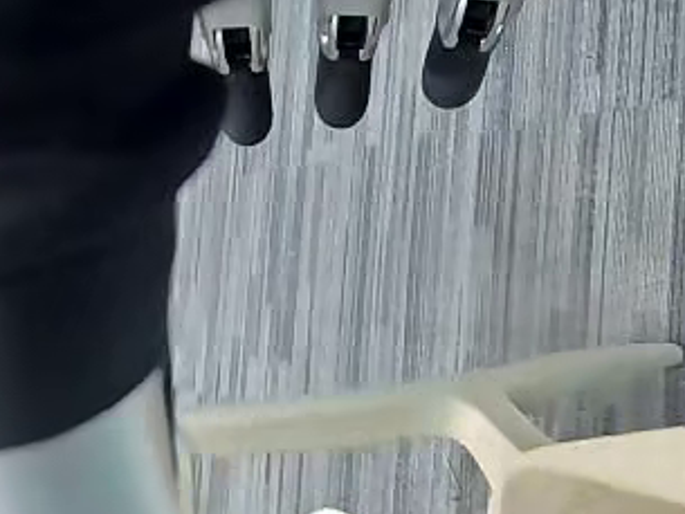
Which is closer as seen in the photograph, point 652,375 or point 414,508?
point 652,375

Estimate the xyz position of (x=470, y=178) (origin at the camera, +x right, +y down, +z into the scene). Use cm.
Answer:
(16.6, -10.5, 89.0)

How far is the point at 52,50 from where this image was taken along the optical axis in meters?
0.047

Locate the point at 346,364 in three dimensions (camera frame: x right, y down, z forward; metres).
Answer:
(0.005, 0.166, 1.083)

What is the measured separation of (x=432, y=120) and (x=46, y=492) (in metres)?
0.918

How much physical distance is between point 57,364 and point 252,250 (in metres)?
1.272

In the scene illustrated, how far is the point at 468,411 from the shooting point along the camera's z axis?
0.500m

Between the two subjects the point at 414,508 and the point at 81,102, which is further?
the point at 414,508

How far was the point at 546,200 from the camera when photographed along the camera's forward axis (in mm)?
796

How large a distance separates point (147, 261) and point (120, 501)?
0.097 ft

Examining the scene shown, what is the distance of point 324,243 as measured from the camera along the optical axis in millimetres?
1145

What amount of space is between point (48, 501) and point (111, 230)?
0.103 ft

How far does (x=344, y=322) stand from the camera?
3.582 ft

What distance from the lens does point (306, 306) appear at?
1175 mm

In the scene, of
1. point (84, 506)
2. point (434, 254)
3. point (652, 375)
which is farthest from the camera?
point (434, 254)

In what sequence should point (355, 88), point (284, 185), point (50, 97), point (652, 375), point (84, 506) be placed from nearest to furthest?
point (50, 97) < point (84, 506) < point (355, 88) < point (652, 375) < point (284, 185)

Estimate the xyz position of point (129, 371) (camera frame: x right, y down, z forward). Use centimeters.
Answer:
(-2.2, 1.2, 6.9)

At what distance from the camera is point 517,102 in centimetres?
83.1

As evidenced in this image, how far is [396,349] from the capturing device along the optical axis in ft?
3.267

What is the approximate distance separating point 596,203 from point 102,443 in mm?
745

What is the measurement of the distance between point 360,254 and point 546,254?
0.340 m

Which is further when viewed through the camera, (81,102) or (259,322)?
(259,322)

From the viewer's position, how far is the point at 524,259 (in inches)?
32.36
